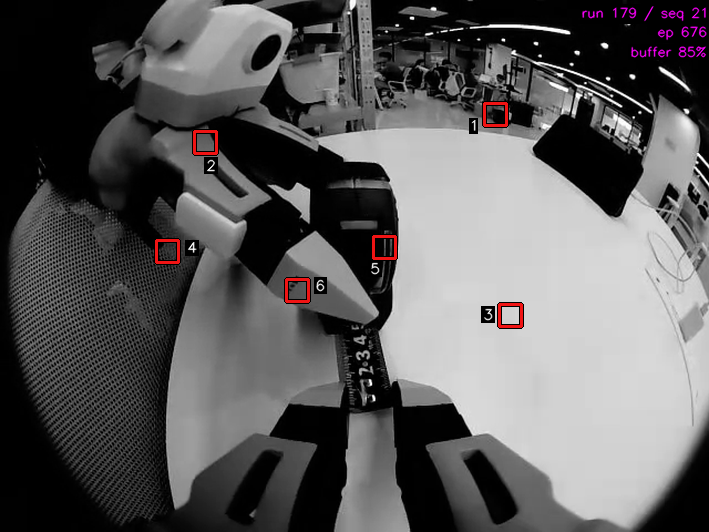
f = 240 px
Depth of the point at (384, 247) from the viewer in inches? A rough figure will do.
4 in.
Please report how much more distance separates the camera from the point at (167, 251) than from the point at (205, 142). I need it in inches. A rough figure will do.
4 in.
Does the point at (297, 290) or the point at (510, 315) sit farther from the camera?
The point at (510, 315).
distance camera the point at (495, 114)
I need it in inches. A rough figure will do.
120 in.
